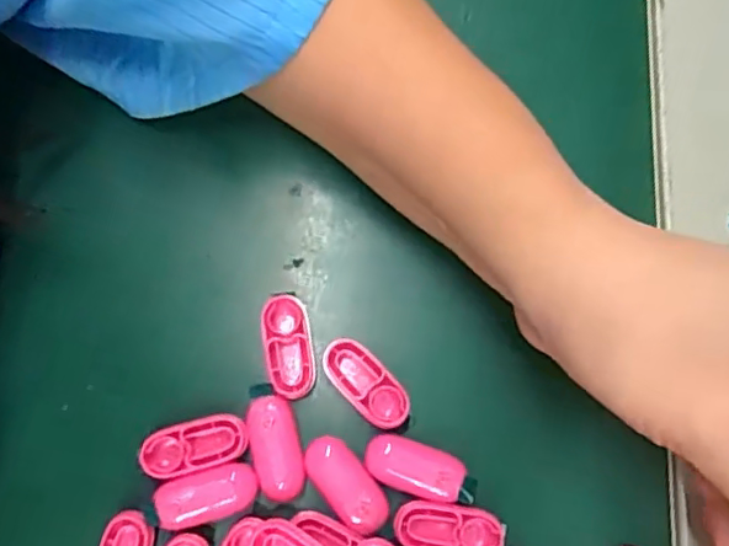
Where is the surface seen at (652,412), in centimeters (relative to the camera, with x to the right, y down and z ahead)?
(7.1, 3.4, 17.0)

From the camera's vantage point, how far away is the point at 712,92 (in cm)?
62.6

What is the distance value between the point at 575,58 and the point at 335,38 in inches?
9.08

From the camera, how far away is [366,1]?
0.20 meters

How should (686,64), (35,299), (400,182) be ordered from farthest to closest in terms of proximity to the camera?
(686,64)
(35,299)
(400,182)

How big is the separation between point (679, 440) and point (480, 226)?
7.3 centimetres

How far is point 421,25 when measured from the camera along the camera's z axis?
0.20 m

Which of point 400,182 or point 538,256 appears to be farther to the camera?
point 400,182

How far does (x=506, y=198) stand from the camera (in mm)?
187

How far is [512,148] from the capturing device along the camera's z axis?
7.41 inches

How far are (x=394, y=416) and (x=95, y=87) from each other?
0.16 m

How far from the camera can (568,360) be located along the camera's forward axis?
0.18m

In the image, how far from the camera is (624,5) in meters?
0.36

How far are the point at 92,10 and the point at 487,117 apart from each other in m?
0.12

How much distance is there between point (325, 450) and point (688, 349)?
0.374 feet

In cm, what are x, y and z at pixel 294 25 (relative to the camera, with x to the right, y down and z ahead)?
(-2.0, -7.1, 19.8)

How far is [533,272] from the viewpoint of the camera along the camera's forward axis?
7.23 inches

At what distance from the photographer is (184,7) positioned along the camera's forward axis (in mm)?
193

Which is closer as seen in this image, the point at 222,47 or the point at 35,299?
the point at 222,47

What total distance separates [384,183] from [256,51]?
56 millimetres

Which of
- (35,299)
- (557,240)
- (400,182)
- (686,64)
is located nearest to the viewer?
(557,240)

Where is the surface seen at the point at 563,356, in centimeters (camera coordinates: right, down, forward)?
(5.3, 2.2, 18.4)

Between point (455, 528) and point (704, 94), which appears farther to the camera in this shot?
point (704, 94)
